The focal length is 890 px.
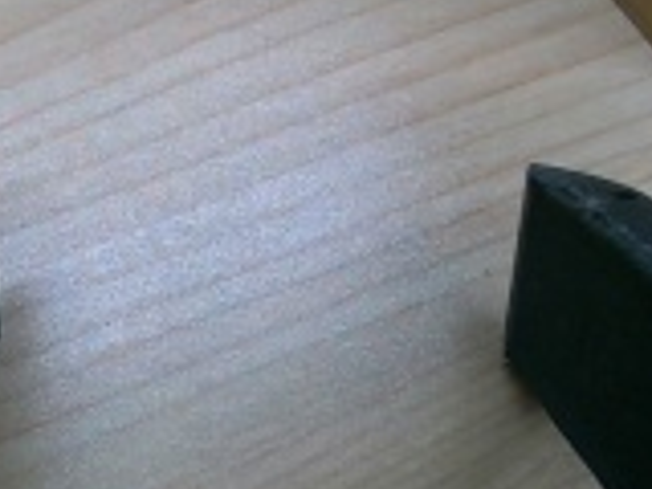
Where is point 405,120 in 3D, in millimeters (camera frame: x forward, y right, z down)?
(127, 11, -18)

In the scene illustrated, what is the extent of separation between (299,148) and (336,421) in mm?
37

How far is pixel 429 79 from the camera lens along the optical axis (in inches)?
5.16

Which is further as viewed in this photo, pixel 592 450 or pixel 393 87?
pixel 393 87

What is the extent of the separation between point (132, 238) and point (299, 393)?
1.13 inches

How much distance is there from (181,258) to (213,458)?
0.03 metres

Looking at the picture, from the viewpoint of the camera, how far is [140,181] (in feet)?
0.38

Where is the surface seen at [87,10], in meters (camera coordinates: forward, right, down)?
(0.127, -0.036, -0.035)

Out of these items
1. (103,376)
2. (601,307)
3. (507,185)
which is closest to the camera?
(601,307)

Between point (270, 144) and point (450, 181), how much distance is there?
0.081 feet

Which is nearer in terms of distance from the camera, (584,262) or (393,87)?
(584,262)

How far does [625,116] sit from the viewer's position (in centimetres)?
13.3

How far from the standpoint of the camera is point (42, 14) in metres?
0.12

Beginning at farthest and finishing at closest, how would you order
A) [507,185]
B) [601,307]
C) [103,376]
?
[507,185] > [103,376] > [601,307]

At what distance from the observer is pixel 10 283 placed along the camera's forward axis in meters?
0.11

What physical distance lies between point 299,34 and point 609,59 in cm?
4.6

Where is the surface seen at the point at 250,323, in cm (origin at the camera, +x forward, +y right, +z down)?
(11.0, -1.0, 1.0)

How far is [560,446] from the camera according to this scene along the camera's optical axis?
0.11 metres

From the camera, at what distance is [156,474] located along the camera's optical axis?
10.1 centimetres

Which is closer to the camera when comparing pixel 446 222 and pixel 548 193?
pixel 548 193

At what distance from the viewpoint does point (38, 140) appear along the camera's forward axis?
116mm

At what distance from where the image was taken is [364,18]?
13.4 centimetres
